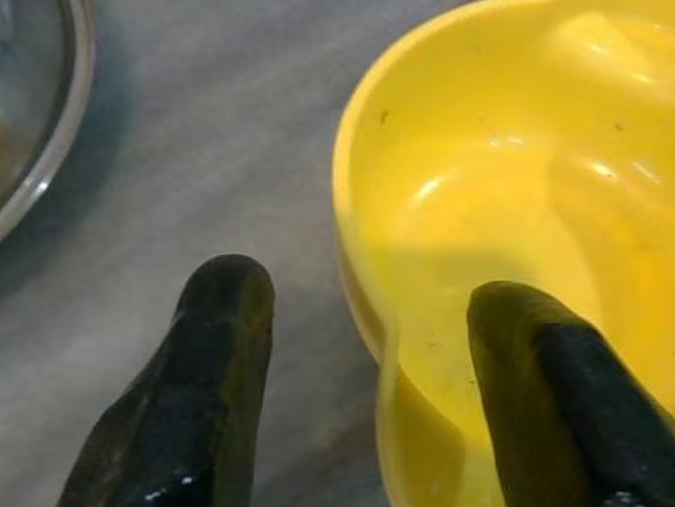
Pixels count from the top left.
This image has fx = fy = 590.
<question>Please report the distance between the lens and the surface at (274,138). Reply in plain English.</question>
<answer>20.3 cm from the camera.</answer>
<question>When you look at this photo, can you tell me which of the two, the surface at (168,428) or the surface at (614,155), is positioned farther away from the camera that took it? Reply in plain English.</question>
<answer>The surface at (614,155) is further away.</answer>
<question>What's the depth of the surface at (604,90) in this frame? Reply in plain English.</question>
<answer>The camera is 15.8 cm from the surface at (604,90).</answer>
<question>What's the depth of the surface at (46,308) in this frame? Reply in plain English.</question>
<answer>Close to 17.3 cm.</answer>
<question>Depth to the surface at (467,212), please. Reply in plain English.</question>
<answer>Roughly 16.7 cm from the viewpoint.</answer>
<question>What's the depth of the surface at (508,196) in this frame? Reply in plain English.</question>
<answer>Maybe 17.0 cm.</answer>
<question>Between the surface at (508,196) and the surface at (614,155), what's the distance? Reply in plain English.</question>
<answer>3.2 cm</answer>
